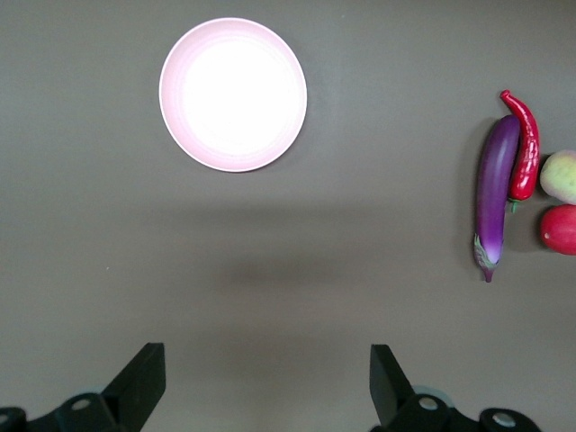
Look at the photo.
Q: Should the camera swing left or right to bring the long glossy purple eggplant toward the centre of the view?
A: right
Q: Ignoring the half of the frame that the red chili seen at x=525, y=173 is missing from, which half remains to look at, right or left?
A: right
